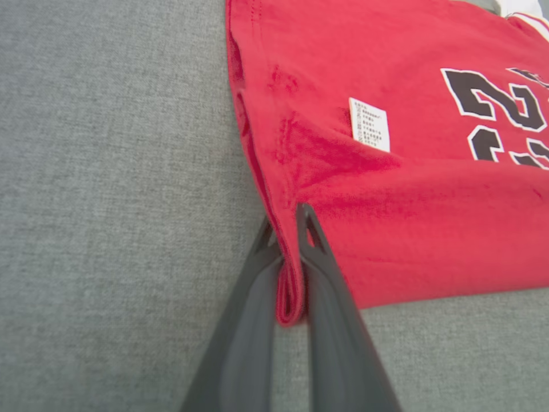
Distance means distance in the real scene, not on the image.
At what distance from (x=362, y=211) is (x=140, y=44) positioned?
0.437ft

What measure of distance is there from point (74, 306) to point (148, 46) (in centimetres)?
11.9

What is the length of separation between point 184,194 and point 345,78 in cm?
11.2

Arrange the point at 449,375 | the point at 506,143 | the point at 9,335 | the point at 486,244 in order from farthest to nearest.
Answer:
1. the point at 506,143
2. the point at 486,244
3. the point at 449,375
4. the point at 9,335

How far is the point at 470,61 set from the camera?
0.650 ft

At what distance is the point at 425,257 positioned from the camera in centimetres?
12.8

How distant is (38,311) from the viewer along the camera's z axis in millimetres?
89

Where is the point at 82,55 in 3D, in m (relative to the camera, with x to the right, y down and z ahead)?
(-0.087, -0.069, 0.123)

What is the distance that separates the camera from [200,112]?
0.413 ft

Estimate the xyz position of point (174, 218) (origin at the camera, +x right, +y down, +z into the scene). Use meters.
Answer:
(-0.038, 0.004, 0.108)

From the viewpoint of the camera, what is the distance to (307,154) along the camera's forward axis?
0.122 metres

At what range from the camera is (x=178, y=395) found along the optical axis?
0.092 meters

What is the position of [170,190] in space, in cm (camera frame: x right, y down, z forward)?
(-4.1, -0.7, 11.1)

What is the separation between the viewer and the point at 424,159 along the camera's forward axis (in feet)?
0.482

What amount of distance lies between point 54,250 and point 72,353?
1.34 inches

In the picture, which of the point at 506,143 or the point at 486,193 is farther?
the point at 506,143

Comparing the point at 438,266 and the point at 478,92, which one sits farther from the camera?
the point at 478,92

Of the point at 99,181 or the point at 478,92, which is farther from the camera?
the point at 478,92

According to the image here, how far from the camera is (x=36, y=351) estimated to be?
0.086m

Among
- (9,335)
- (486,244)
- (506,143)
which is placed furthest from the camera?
(506,143)

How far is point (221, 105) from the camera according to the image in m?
0.130

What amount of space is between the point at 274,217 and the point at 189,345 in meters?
0.053

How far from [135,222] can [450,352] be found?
0.142 metres
